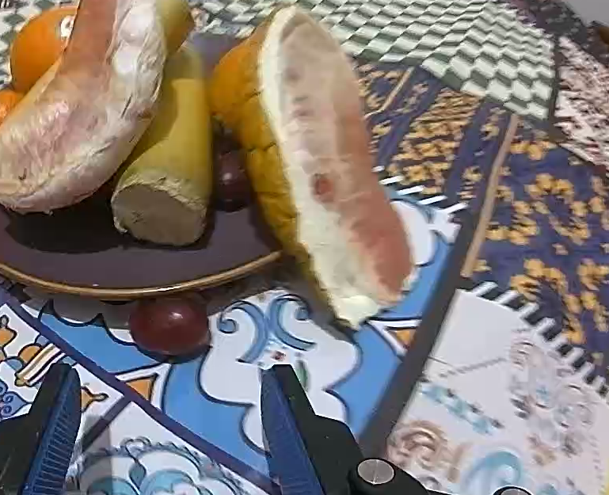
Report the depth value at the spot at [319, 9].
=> 350 mm
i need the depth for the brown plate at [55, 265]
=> 156 mm
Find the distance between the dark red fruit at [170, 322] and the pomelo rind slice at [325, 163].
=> 69 mm
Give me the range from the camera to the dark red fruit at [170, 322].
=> 146 mm
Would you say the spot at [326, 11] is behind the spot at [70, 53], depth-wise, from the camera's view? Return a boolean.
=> true
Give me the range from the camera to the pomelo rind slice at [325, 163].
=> 153 mm
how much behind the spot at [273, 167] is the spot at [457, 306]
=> 24 mm
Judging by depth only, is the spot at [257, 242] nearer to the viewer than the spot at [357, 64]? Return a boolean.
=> true
